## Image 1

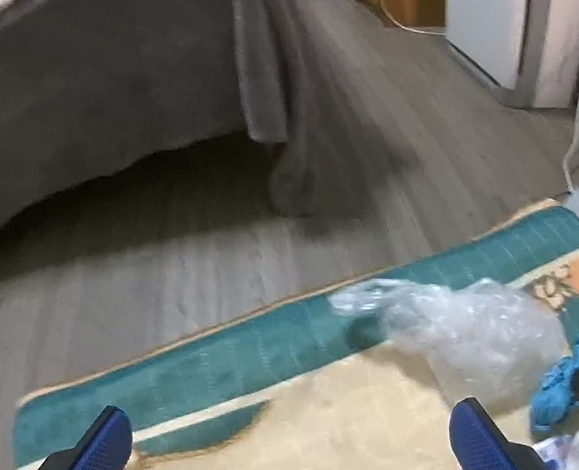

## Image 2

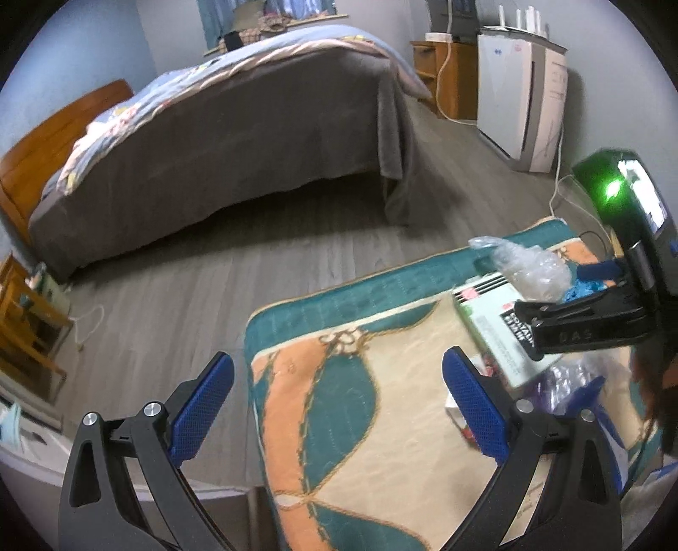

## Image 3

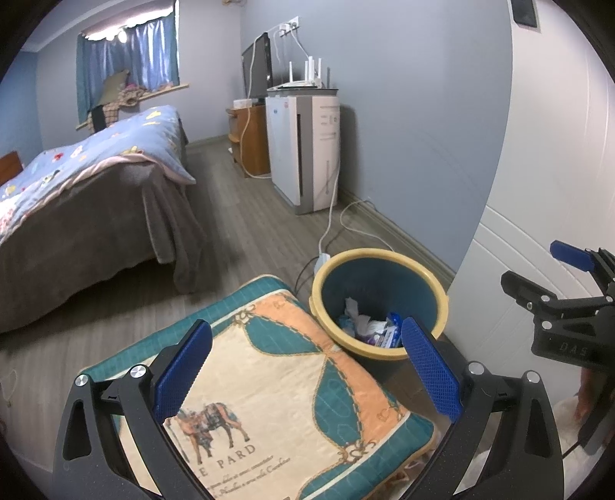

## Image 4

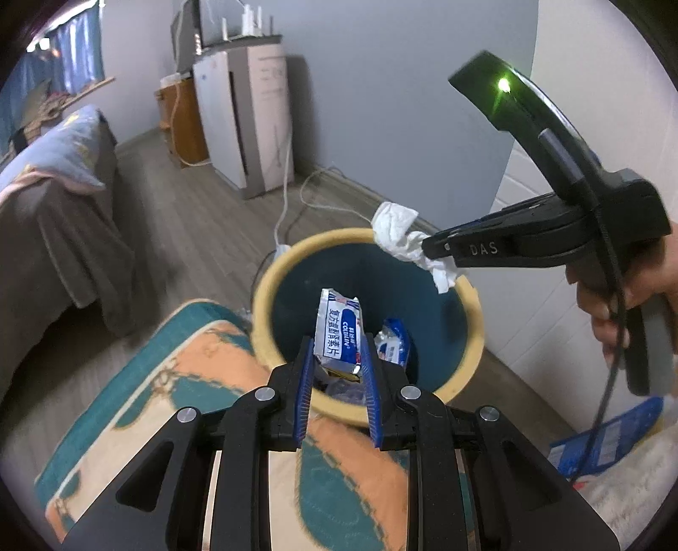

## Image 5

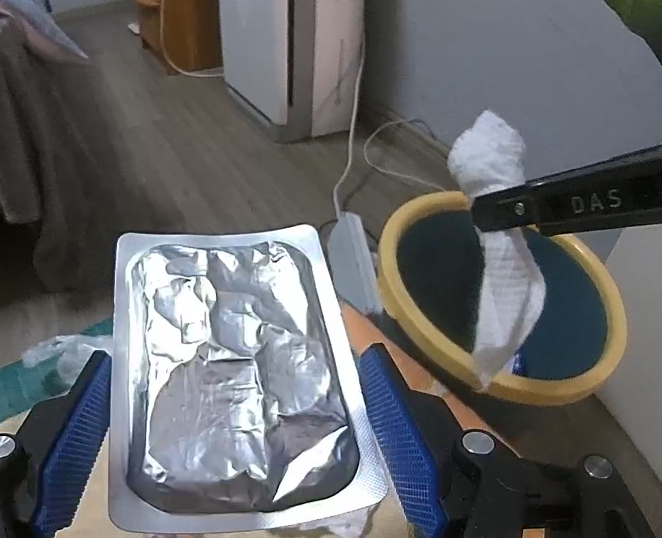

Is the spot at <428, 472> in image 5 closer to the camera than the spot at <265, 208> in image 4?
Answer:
yep
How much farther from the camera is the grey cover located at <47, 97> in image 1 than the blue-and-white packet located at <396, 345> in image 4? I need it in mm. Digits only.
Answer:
123
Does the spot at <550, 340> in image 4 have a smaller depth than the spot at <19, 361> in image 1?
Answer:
yep
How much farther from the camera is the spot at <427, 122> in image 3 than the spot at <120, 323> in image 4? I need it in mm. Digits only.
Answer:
100
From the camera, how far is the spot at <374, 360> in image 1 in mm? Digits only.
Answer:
233
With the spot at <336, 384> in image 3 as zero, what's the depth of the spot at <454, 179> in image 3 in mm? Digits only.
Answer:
289
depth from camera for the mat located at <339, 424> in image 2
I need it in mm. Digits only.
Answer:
220
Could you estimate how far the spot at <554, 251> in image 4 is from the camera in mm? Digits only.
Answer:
75
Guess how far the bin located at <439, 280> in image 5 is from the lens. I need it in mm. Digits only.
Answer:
524
